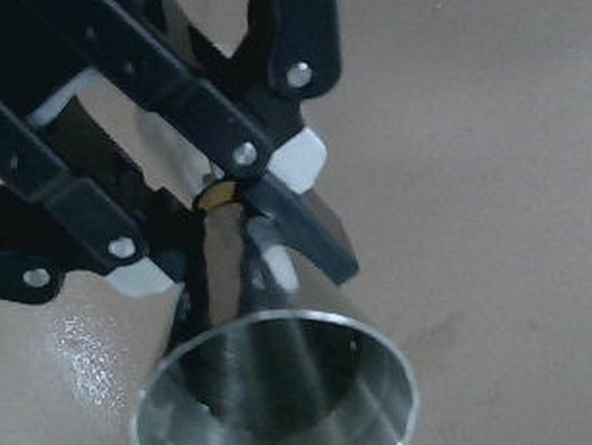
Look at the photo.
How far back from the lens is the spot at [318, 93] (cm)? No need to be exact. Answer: roughly 16 cm
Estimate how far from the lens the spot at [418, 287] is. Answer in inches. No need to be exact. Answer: roughly 14 in
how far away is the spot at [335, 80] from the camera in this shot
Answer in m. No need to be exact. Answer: roughly 0.16 m
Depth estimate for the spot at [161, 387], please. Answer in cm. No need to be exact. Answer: roughly 16 cm
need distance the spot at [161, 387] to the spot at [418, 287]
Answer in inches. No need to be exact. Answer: roughly 8 in
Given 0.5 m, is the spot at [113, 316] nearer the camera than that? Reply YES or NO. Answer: YES
